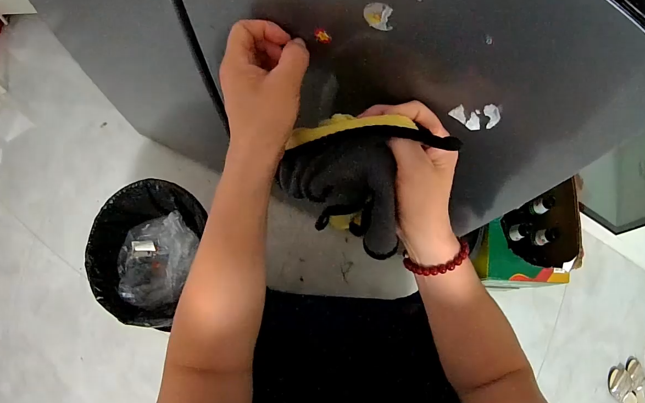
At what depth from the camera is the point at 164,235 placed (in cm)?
58.5

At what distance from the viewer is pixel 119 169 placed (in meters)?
0.91

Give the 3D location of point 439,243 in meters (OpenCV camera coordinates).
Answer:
(0.100, 0.036, 0.277)

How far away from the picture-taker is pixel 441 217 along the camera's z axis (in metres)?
0.27

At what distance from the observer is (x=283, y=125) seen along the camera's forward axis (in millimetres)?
253

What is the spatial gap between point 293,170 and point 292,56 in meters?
0.12

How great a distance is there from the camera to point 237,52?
0.796 feet

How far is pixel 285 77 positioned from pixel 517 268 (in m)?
0.57

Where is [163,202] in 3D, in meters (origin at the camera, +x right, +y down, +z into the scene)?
(-0.291, 0.001, 0.575)

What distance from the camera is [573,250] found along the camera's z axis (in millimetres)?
558

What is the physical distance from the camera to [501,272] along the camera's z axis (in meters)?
0.57

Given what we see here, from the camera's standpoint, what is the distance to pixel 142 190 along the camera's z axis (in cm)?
56.5

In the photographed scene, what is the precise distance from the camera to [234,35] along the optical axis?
246 millimetres

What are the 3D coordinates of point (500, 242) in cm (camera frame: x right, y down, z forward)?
(33.7, 7.5, 57.7)
